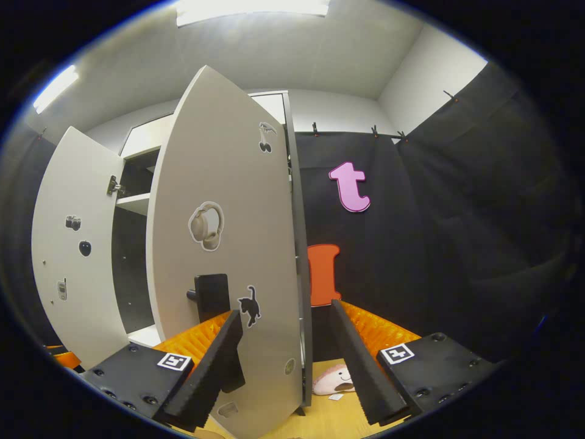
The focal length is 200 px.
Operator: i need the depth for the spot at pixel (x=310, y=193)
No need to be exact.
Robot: 84 cm.
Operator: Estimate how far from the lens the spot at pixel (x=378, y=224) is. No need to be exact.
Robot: 82 cm.
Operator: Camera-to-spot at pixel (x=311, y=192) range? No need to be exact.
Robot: 84 cm.
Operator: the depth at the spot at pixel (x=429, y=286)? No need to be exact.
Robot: 73 cm.
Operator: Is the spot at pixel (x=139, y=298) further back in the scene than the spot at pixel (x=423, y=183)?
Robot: No.
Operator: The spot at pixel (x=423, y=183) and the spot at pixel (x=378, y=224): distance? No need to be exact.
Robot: 37 cm.
